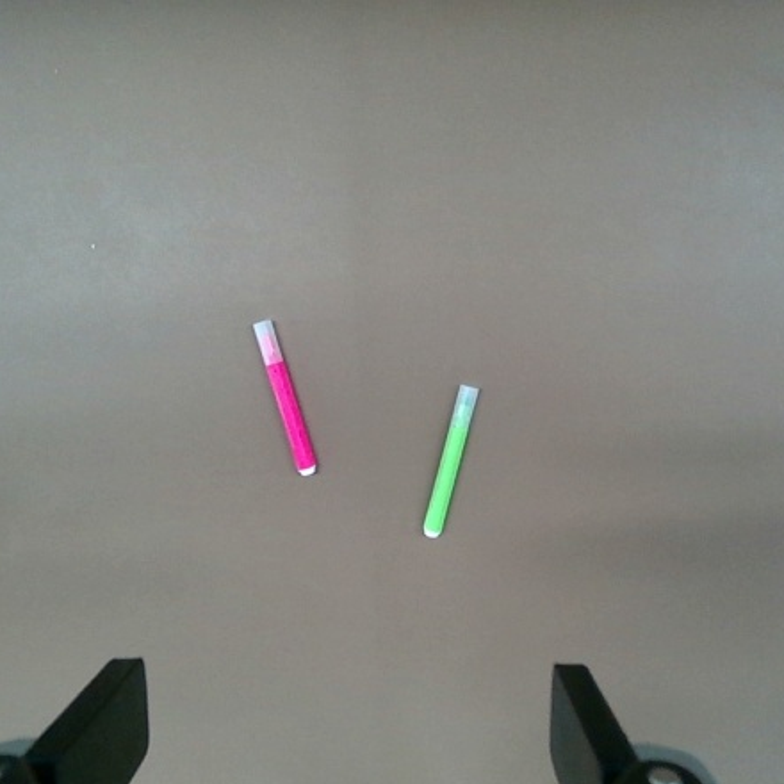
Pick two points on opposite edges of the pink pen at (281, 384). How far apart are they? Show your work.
Actual size ≈ 13.2 cm
Edge pixels: (262, 321), (309, 474)
Size in the image = √((309 - 262)² + (474 - 321)²) = 160 px
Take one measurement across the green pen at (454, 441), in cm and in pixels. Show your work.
Actual size ≈ 13.2 cm
Edge pixels: (430, 537), (469, 387)
Size in the image = √((469 - 430)² + (537 - 387)²) = 155 px
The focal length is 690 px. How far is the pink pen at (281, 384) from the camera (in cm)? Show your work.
Depth = focal length × actual size / size in the image = 690 × 13.2 / 160 = 56.9 cm
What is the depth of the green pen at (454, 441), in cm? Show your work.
Depth = focal length × actual size / size in the image = 690 × 13.2 / 155 = 58.8 cm
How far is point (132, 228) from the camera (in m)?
0.56
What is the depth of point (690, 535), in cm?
58.3
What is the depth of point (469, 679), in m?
0.62
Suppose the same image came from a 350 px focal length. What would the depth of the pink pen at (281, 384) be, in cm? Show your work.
Depth = focal length × actual size / size in the image = 350 × 13.2 / 160 = 28.9 cm
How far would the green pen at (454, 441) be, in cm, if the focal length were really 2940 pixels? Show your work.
Depth = focal length × actual size / size in the image = 2940 × 13.2 / 155 = 250.4 cm
